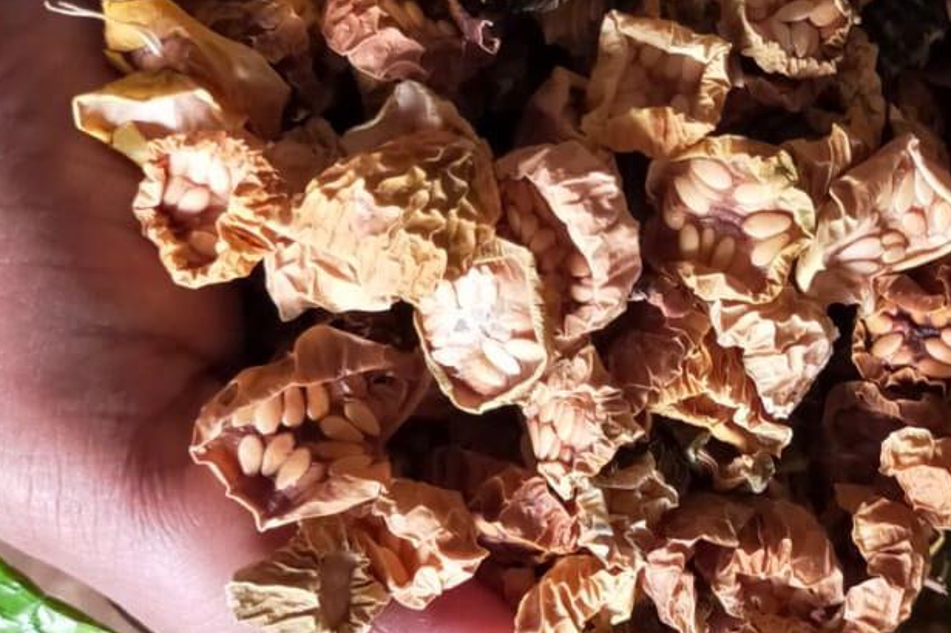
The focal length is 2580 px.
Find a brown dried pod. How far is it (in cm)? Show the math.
Position in the image: (386, 218)
Edge pixels: (278, 308), (480, 142)
Apparent span = √((480 − 278)² + (308 − 142)²) = 261 px
True span ≈ 2.8 cm
Depth = focal length × true span / apparent span = 2580 × 2.8 / 261 = 27.7 cm
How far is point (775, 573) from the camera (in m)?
0.302
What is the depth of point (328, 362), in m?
0.285
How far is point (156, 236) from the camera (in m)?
0.288
